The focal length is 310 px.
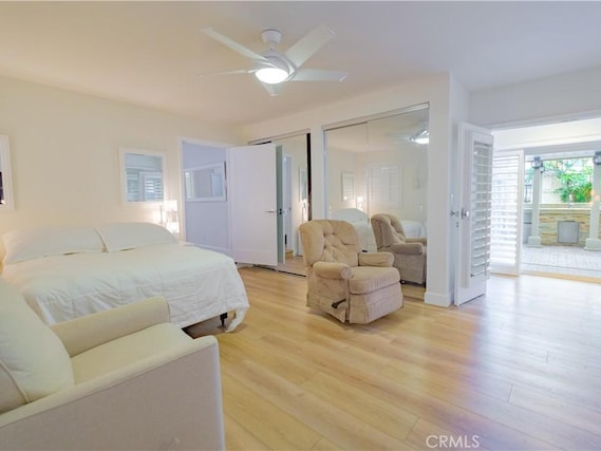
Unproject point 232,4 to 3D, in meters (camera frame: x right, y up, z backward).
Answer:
(-0.45, 1.47, -2.06)

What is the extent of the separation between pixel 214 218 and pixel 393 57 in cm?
457

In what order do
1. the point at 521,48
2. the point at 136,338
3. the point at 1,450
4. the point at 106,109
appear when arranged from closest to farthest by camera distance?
the point at 1,450 < the point at 136,338 < the point at 521,48 < the point at 106,109

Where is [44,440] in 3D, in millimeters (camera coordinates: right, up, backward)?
(-719, -607, -877)

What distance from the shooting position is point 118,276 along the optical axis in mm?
2214

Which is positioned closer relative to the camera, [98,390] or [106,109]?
[98,390]

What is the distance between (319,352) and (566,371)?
1.69m

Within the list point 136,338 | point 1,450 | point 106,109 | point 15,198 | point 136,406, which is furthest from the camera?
point 106,109

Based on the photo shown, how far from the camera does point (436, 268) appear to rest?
3438 mm

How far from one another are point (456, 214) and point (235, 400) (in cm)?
288

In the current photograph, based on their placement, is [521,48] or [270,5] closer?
[270,5]

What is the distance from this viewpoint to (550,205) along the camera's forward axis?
220 inches

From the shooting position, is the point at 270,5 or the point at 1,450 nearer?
the point at 1,450

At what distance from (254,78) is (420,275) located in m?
3.13

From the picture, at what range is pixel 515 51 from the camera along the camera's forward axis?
2.72m

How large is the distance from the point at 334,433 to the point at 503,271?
440 cm

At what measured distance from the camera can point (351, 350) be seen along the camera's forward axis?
243 cm

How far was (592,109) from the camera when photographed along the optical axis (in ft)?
10.1

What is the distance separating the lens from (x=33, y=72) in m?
3.10

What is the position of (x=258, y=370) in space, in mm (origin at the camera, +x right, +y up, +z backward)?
(-296, -1020, -2174)

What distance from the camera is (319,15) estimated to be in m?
2.17

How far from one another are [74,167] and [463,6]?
13.7ft

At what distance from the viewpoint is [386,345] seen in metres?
2.49
